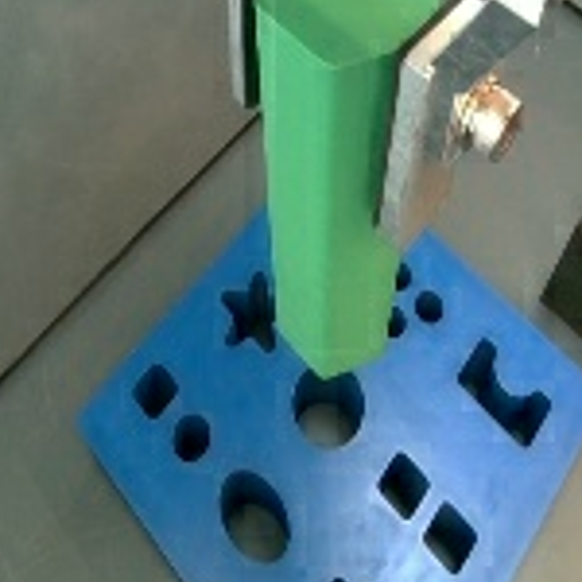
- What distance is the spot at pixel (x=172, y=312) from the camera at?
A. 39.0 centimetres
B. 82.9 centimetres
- A.
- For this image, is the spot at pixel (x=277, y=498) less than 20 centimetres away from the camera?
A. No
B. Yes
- A.
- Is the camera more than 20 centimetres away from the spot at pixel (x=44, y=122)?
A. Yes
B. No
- A.
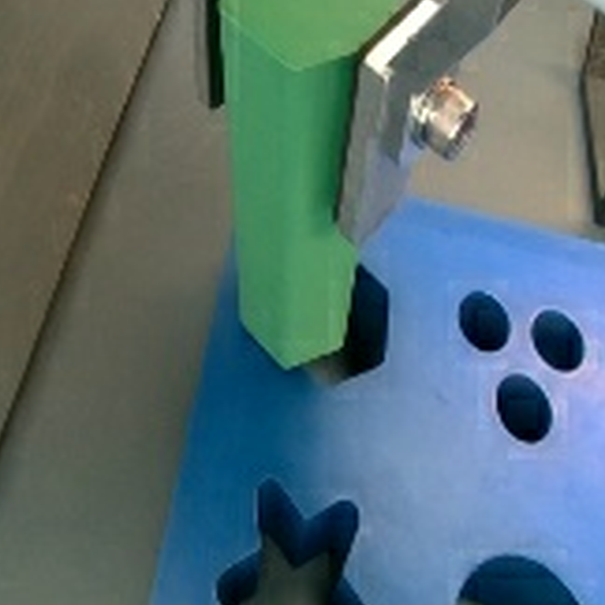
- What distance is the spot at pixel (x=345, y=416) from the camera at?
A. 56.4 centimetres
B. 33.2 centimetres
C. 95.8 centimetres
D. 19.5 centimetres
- D.
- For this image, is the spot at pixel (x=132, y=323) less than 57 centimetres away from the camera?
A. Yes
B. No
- A.
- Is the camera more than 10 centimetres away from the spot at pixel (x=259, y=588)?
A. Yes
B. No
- A.
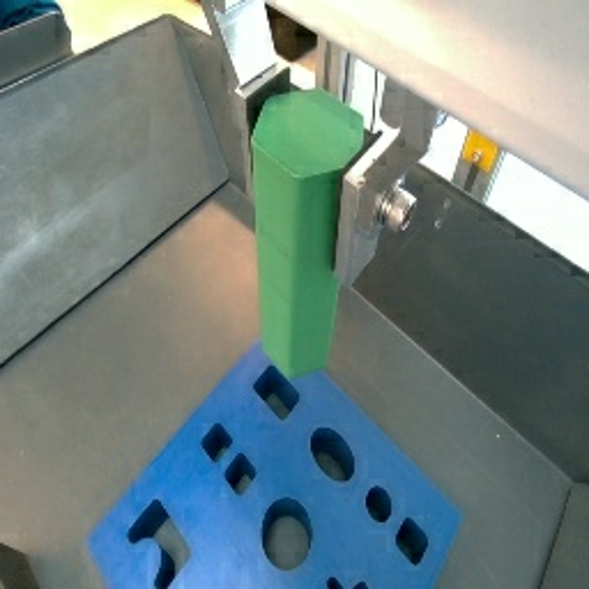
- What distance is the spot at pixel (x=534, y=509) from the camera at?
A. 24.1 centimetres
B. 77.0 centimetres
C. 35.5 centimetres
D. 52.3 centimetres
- C.
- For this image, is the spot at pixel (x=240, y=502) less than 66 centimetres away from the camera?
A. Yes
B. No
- A.
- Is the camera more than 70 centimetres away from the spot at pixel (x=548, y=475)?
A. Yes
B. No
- B.
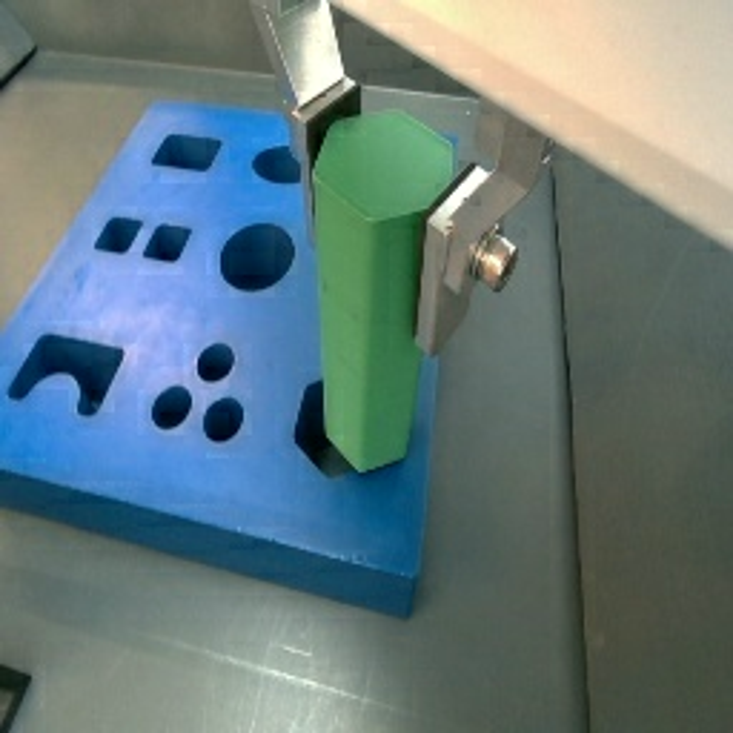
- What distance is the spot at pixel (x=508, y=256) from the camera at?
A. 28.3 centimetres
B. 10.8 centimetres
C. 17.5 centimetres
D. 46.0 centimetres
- B.
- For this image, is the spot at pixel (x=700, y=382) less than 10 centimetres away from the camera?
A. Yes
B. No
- B.
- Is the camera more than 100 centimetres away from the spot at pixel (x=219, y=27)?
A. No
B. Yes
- A.
